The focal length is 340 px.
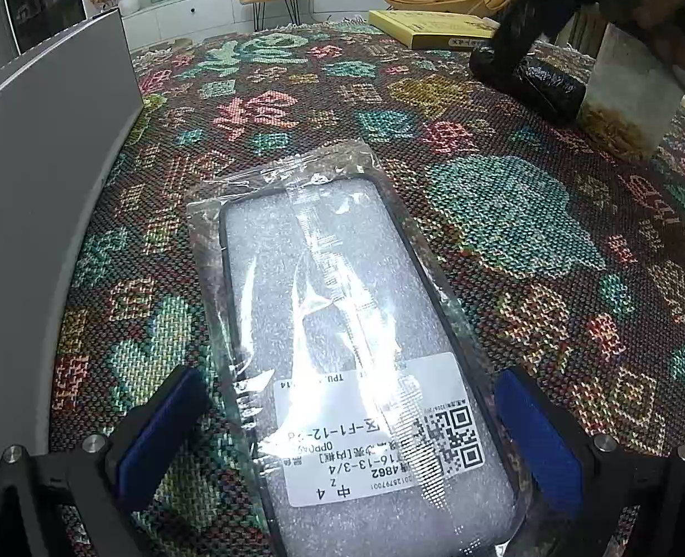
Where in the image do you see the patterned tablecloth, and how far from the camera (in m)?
(510, 231), 0.149 m

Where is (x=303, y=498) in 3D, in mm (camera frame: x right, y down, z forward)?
(-12, 66, 88)

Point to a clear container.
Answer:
(626, 104)

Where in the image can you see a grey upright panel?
(8,222)

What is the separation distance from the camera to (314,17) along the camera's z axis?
77.23 inches

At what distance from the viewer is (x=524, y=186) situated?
0.549 ft

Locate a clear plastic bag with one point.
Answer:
(342, 333)

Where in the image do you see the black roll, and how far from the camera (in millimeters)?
[543, 89], 204 millimeters

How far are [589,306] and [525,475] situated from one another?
81mm

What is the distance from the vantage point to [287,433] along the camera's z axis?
100 millimetres

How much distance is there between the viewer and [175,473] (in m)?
0.090

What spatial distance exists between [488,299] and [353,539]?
0.100m

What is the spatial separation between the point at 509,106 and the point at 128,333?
29.0 cm

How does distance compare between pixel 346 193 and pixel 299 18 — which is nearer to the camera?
pixel 346 193

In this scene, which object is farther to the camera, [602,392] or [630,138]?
[630,138]

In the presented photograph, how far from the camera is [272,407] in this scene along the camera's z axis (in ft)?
0.345

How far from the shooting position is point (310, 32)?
334 millimetres

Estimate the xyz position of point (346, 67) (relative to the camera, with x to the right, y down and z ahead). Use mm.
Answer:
(3, -184, 261)

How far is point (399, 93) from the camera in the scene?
0.752 ft

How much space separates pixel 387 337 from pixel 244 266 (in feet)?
0.210

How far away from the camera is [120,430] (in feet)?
0.220

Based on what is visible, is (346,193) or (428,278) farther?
(346,193)
